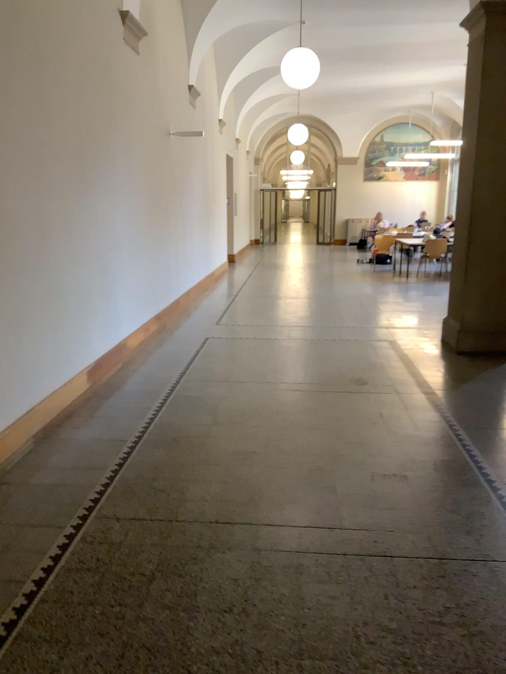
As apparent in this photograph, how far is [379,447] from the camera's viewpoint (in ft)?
11.6

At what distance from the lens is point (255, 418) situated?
4.01 m

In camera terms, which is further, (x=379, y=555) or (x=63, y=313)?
(x=63, y=313)

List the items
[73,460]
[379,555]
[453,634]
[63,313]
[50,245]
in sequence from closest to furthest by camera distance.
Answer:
[453,634], [379,555], [73,460], [50,245], [63,313]

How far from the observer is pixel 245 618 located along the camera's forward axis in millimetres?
2035

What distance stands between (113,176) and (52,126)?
1.08m

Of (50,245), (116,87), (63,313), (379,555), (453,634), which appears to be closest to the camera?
(453,634)

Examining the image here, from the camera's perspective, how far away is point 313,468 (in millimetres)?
3254

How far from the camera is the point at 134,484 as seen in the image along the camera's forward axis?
9.93ft

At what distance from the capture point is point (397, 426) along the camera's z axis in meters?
3.91

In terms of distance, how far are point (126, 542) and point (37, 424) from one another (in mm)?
1569

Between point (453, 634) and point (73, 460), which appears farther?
point (73, 460)

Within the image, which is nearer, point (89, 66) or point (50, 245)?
point (50, 245)

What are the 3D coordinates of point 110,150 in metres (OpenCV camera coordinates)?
(-1.21, -1.54, 4.82)

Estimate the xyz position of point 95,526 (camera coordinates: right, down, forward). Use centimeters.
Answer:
(-73, 92, 263)

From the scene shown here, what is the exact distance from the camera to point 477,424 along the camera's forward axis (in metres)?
3.88

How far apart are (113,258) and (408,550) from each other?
3.49 meters

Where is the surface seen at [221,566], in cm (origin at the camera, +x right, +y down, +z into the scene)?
(-13, 100, 237)

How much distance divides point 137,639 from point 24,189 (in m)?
2.64

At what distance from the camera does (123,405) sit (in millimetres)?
4262

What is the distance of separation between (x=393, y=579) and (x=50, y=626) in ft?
4.33

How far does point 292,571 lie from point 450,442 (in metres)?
1.75

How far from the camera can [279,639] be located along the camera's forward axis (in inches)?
75.2
